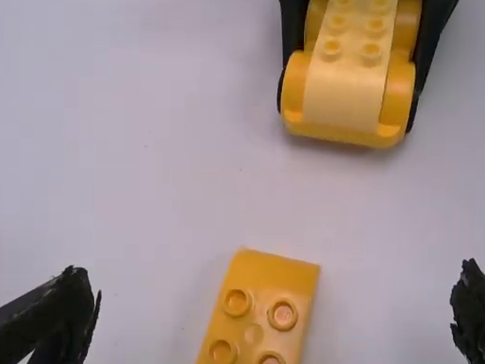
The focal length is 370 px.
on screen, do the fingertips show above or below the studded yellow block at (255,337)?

above

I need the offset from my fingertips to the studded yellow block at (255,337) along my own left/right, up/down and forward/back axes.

5 millimeters left, 30 millimeters down and 10 millimeters forward

